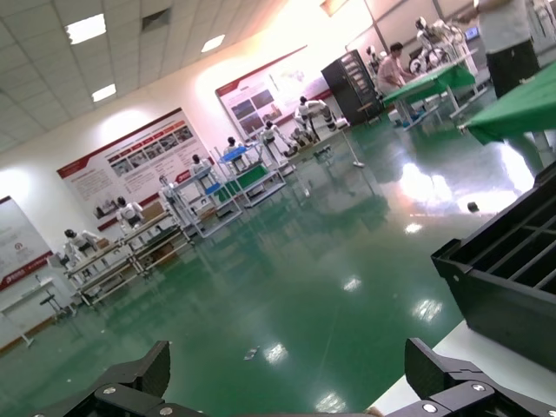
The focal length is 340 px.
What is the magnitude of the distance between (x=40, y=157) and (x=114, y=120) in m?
1.52

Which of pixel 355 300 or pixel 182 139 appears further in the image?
pixel 182 139

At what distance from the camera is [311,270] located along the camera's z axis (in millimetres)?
2977

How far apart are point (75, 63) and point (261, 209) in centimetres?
362.0

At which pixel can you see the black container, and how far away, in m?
(512,279), 0.492 m

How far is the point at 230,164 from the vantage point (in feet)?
22.65

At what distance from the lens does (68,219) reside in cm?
657.1

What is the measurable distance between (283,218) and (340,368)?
10.366 ft

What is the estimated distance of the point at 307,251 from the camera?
3397 millimetres

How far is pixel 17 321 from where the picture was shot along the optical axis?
19.817 feet

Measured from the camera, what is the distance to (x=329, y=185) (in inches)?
201.88

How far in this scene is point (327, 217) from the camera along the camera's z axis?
3.95 meters

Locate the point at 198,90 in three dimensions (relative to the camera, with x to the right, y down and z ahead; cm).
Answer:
(-169.3, -254.7, 746.5)

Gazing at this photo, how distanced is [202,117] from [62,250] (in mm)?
3832

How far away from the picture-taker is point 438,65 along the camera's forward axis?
5.53 meters

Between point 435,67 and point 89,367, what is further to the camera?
point 435,67

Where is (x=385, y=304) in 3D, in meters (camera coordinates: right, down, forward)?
(0.659, 0.587, 2.046)

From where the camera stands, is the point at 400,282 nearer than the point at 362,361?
No
